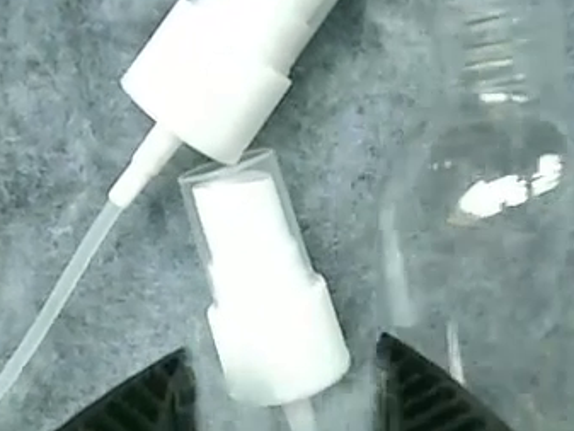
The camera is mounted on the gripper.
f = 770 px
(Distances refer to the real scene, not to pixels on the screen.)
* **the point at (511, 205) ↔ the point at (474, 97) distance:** 2 cm
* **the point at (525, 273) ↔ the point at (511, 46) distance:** 4 cm
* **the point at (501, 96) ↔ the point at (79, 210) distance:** 8 cm
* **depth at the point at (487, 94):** 14 cm
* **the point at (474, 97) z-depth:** 14 cm
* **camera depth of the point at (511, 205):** 14 cm
